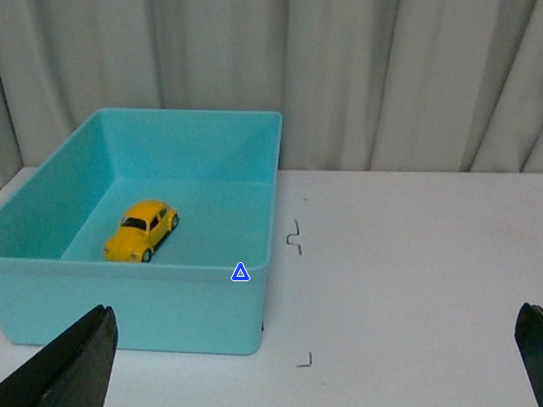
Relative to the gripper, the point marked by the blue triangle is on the left.
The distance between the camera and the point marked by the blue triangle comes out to 35.6 cm.
